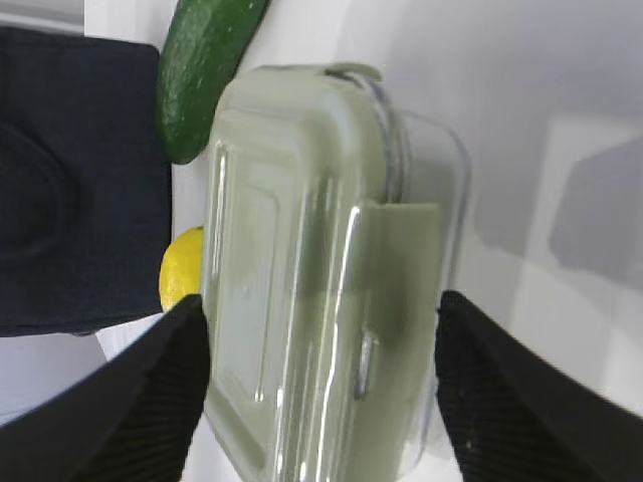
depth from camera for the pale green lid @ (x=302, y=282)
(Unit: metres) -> ~0.124 metres.
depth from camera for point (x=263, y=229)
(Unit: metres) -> ~0.146 metres.
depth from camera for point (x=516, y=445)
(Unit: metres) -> ~0.074 metres.
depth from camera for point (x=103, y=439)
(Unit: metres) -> ~0.065 metres.
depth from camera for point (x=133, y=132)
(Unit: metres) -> ~0.400 metres.
